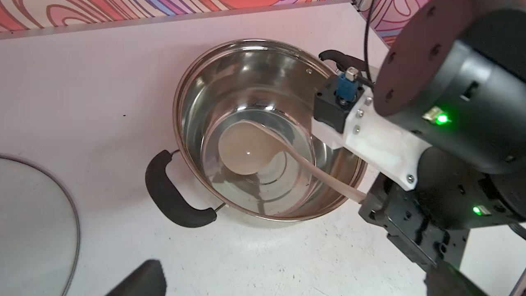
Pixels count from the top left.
To line up with the pot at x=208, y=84, the gripper must shift left.
The distance separating the black loop handle from the fingertips is 8.2 inches.
The cream spoon lies at roughly 15.2 inches from the camera.
In the photo, the cream spoon is found to the left of the gripper.
The forward distance from the fingertips along the tool axis to the pot is 12.0 inches.
